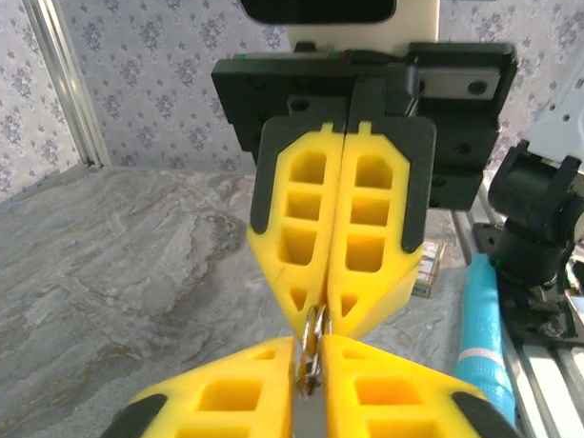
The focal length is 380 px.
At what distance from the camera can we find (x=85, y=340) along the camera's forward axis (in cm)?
37.5

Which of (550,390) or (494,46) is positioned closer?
(494,46)

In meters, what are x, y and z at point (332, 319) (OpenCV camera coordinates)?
(0.011, 0.027, 0.100)

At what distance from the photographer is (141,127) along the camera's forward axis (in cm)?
78.1

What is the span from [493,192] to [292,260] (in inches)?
13.05

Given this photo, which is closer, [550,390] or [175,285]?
[550,390]

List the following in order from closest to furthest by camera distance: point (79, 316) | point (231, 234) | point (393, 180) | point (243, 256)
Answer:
point (393, 180) → point (79, 316) → point (243, 256) → point (231, 234)

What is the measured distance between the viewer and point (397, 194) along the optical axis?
10.4 cm

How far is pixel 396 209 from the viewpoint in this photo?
0.338 ft

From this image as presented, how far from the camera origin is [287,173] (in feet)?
0.368

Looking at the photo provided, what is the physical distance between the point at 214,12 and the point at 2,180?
45.9 cm

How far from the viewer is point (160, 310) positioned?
0.404 meters

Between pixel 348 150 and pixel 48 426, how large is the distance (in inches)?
13.46

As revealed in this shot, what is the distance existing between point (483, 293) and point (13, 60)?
2.643ft

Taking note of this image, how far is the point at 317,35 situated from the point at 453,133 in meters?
0.059

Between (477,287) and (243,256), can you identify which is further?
(243,256)

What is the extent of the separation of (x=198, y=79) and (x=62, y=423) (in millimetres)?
579

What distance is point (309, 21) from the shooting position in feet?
0.362

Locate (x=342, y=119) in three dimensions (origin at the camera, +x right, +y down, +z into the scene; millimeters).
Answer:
(16, -31, 115)

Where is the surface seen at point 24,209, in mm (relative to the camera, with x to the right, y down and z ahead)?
(-431, -15, 606)

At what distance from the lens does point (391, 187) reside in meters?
0.107

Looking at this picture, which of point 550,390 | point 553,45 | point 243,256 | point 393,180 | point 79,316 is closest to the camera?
point 393,180

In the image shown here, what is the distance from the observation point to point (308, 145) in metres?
0.113
